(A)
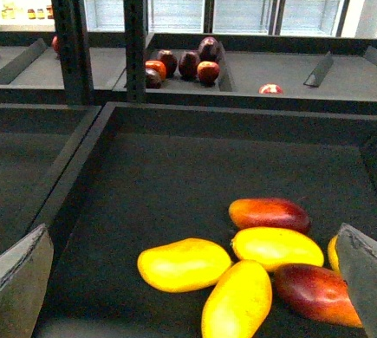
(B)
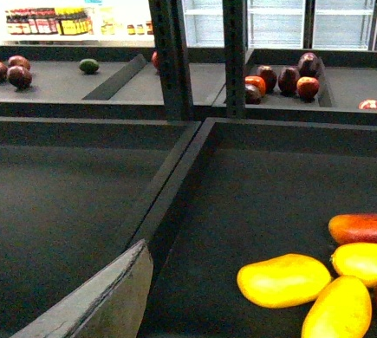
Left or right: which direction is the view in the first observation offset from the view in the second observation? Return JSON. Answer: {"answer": "right"}
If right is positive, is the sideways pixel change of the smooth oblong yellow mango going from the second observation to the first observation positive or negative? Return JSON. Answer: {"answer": "negative"}
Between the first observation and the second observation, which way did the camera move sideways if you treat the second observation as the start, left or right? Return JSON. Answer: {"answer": "right"}
